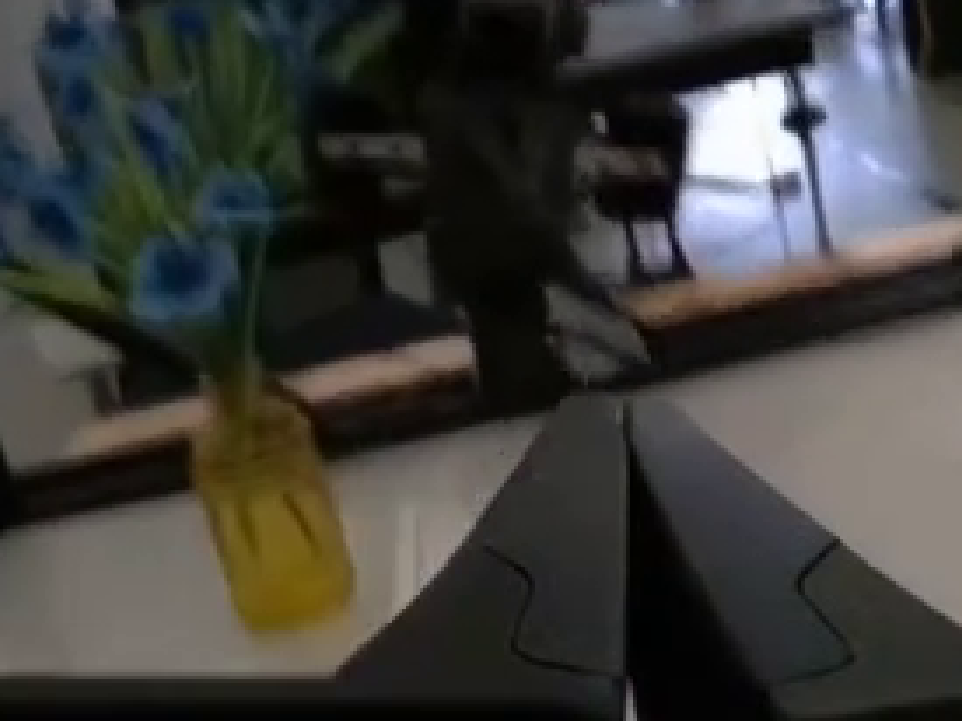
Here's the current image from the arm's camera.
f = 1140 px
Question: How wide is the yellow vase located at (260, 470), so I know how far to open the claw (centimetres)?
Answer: Something like 5.9 centimetres.

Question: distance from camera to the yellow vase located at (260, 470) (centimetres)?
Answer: Maybe 54.9 centimetres.

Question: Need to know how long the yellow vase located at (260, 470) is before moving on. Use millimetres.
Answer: Around 121 millimetres long.

